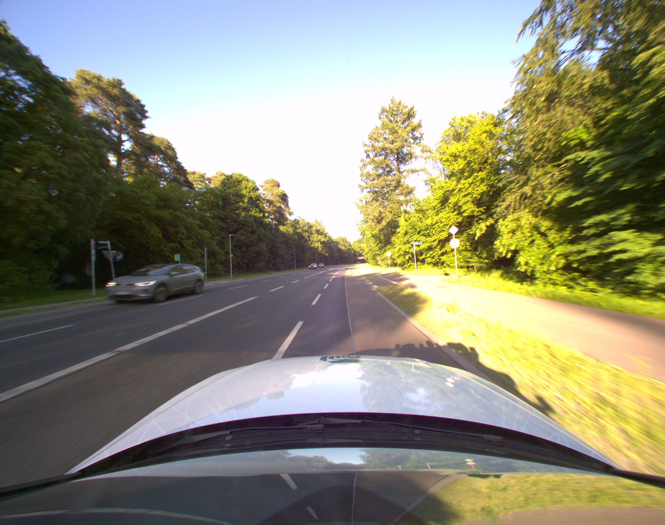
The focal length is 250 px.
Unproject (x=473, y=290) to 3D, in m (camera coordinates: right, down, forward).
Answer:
(6.53, 1.37, 11.95)

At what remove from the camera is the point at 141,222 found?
21521 millimetres

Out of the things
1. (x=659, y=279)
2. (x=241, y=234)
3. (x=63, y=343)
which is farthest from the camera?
(x=241, y=234)

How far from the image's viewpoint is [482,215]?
2543 centimetres

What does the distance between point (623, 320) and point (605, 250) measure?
3.10 meters

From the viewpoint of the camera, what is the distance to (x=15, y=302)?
1185 cm

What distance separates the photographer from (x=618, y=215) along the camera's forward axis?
7825 millimetres

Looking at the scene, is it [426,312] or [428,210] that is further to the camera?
[428,210]

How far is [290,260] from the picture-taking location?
238 ft

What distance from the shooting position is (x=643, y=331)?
4.83 m

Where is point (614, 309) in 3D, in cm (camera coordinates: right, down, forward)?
(743, 127, 666)

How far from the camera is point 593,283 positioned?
857cm

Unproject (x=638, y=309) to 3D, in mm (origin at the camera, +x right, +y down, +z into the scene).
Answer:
(7661, 1215, 6335)

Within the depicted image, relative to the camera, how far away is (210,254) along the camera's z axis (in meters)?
30.6

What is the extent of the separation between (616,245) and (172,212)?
3042cm

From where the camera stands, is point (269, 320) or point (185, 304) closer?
point (269, 320)

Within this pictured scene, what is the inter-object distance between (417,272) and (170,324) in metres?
23.2

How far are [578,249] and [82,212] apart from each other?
25510mm

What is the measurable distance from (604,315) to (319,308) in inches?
297

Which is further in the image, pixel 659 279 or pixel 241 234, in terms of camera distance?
pixel 241 234

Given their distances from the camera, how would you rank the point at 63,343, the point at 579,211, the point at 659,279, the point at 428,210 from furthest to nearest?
the point at 428,210, the point at 579,211, the point at 659,279, the point at 63,343

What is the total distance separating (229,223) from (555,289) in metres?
36.4

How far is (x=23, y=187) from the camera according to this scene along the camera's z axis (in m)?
12.0
